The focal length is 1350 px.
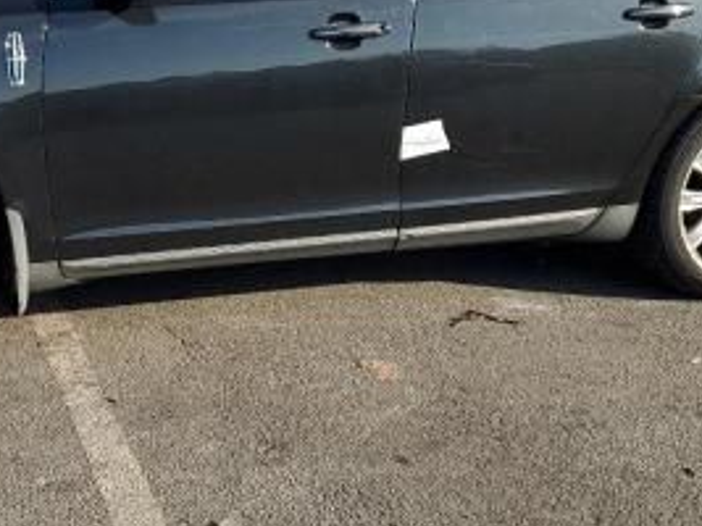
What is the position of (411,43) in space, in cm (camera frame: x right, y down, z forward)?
(19, -70, 427)

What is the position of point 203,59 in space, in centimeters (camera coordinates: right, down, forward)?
(-44, -62, 402)

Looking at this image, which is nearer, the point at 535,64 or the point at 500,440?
the point at 500,440

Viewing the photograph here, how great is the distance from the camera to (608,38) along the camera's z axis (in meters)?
4.56

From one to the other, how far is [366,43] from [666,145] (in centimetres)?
122

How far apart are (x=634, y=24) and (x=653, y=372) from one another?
1.17 meters

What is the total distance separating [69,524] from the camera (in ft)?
10.4

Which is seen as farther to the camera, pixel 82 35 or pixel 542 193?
pixel 542 193

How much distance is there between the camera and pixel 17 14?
3.86 m

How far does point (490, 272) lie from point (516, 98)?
90 centimetres

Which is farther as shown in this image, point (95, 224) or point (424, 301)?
point (424, 301)

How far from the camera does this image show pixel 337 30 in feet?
13.7

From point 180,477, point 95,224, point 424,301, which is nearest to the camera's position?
point 180,477

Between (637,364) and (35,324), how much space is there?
193 cm

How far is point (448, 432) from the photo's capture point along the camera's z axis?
3.78 metres

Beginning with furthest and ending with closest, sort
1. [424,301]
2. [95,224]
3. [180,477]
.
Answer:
[424,301] → [95,224] → [180,477]

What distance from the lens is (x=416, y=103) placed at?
4.32 metres

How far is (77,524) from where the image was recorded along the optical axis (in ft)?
10.4

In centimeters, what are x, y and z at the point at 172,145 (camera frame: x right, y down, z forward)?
(-54, -35, 403)

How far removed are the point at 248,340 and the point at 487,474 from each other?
1078 mm

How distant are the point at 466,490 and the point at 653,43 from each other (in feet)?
6.23

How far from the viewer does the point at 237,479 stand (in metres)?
3.44

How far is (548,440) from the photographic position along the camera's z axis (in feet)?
12.4
